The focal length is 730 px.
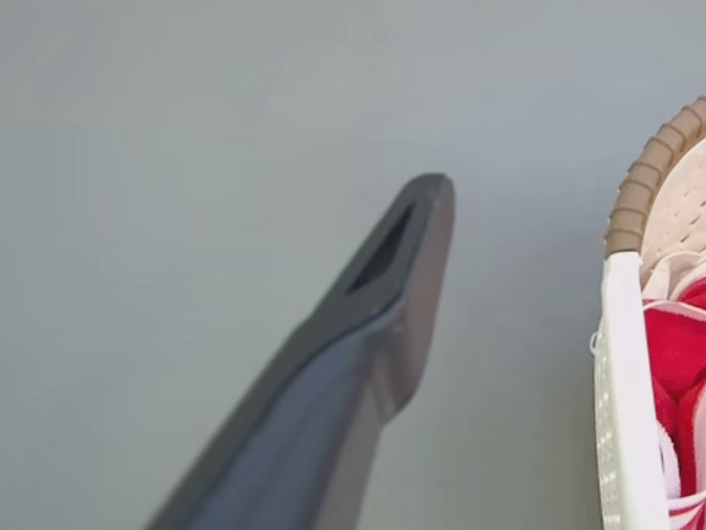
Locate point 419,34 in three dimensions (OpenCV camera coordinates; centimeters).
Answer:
(2.8, -10.4, 32.8)

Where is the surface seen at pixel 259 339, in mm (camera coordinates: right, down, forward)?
(-32, 26, 292)

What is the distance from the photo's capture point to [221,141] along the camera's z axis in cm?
31.7

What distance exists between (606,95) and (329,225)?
135mm

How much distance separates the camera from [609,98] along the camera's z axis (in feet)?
1.019

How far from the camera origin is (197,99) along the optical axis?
0.324 metres

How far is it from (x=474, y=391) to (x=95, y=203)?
161 millimetres

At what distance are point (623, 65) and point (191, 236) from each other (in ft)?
0.651

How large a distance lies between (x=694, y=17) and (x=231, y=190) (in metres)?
0.229

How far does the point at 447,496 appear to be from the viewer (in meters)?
0.270

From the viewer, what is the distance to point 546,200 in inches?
11.76

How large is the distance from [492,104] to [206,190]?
121 mm

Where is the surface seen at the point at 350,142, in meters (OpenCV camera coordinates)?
(-0.002, -0.051, 0.314)

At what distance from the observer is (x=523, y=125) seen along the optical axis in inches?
12.20

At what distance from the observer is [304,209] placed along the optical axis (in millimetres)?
306

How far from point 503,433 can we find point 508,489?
0.063 ft

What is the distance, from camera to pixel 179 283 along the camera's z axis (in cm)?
30.1

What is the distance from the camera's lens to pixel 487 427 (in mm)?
275
